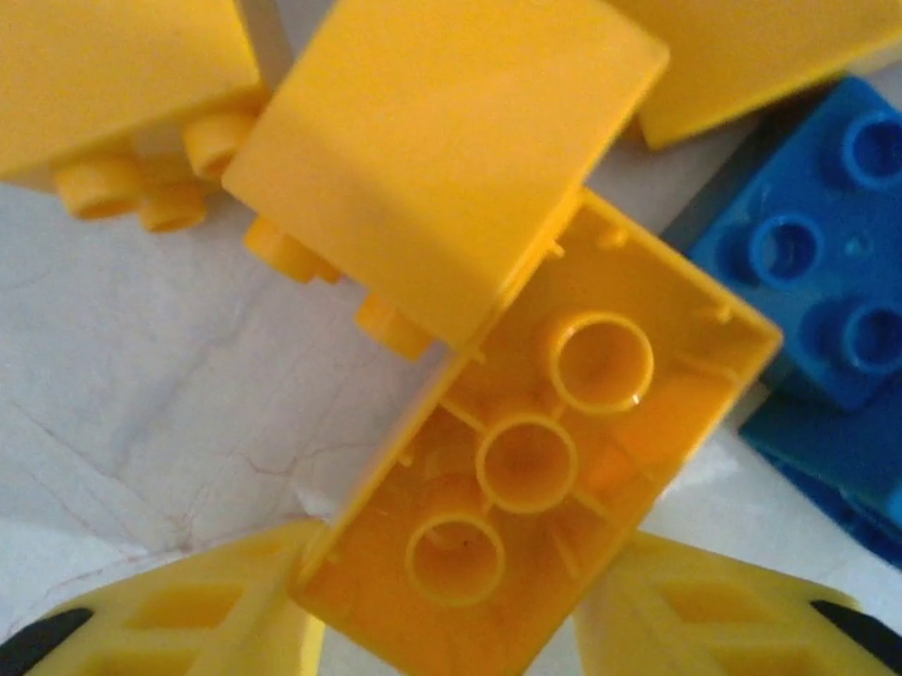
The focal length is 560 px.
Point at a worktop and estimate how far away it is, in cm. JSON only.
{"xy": [155, 380], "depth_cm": 9.2}
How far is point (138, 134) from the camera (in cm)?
5.9
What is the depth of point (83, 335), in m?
0.091
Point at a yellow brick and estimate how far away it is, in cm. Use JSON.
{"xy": [541, 486], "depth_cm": 6.8}
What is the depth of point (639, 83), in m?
0.056
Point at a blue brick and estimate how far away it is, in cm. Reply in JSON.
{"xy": [818, 280], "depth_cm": 7.1}
